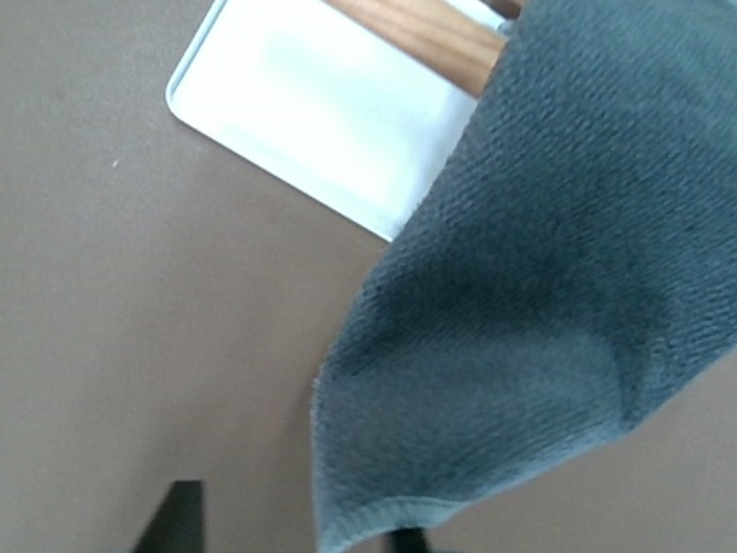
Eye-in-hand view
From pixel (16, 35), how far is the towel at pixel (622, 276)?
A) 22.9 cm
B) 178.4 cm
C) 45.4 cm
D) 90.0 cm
A)
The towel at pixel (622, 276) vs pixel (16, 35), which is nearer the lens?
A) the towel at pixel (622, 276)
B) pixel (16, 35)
A)
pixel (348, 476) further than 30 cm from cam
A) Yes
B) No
B)
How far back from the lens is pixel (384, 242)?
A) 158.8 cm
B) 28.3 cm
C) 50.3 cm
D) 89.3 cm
B)
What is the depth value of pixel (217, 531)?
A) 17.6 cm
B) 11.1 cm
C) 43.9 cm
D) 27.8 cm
D)
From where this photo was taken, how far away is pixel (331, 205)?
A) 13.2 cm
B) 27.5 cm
B)
